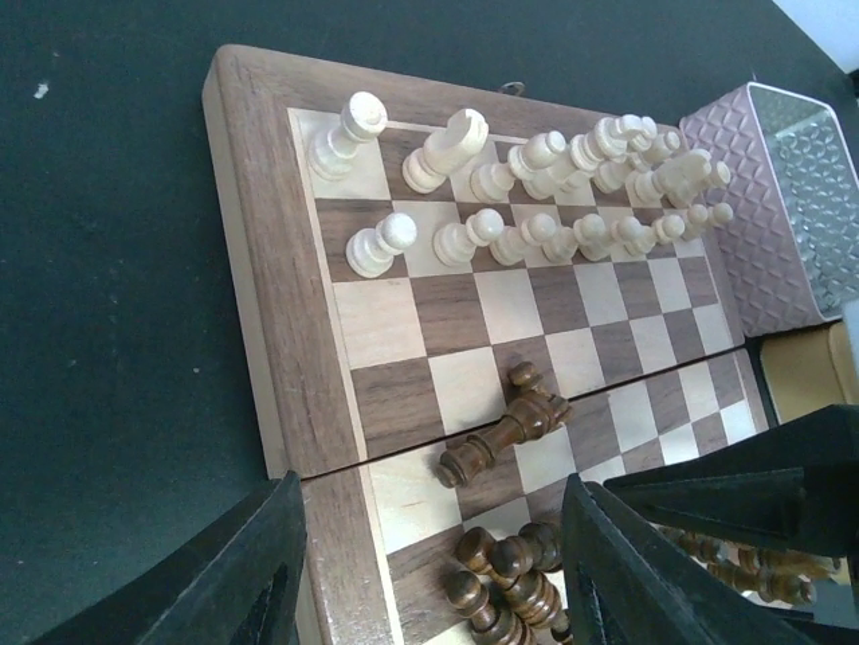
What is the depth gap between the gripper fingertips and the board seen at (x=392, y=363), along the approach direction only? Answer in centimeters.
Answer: Around 8.4 centimeters
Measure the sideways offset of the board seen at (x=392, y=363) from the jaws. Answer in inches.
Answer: 0.6 inches left
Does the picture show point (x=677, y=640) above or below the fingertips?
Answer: Below
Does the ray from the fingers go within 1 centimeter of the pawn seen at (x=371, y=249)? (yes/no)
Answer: No
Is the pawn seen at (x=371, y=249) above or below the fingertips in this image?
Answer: Above
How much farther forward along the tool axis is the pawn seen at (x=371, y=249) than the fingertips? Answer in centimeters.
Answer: Around 9.3 centimeters
